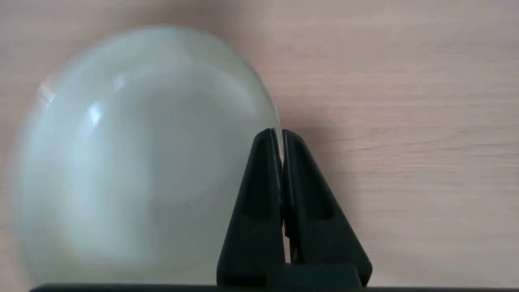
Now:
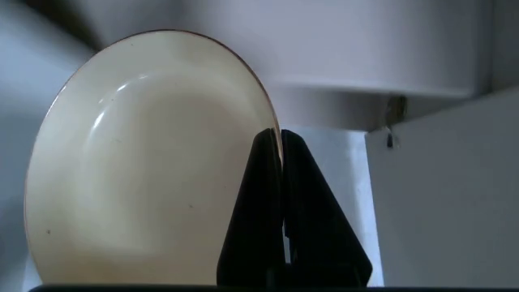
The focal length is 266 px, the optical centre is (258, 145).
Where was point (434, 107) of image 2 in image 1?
hidden
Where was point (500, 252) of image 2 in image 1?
out of view
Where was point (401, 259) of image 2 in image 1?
out of view
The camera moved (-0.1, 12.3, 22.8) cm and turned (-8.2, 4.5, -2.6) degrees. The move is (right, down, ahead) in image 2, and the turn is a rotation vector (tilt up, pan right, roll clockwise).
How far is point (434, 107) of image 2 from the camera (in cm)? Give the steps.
In image 1: hidden, so can't triangulate
Depth by eye ≈ 36.9 cm
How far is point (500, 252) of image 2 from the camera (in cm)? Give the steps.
In image 1: out of view, so can't triangulate
Depth by eye ≈ 27.2 cm
